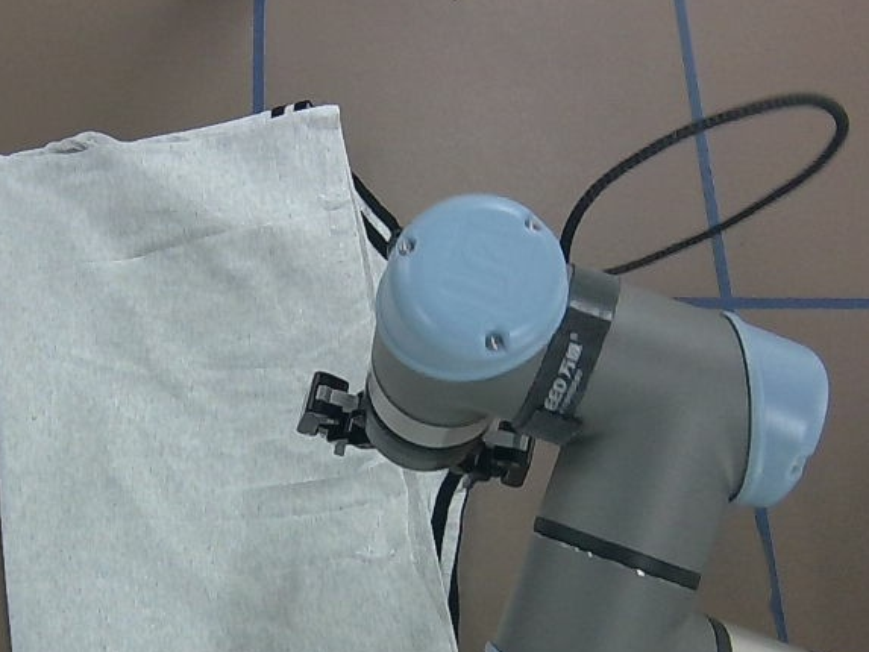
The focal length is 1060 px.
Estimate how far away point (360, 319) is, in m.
0.888
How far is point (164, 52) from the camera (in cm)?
98.8
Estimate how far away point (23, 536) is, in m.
0.812
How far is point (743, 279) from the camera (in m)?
0.910
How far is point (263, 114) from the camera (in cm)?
93.9
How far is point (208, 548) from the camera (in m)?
0.816
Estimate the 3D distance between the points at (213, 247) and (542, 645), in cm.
53.9
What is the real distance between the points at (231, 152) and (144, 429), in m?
0.262
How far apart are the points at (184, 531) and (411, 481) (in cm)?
18.1
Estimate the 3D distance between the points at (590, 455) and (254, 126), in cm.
57.0
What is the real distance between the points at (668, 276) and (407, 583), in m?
0.362
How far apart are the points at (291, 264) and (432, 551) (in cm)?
27.2
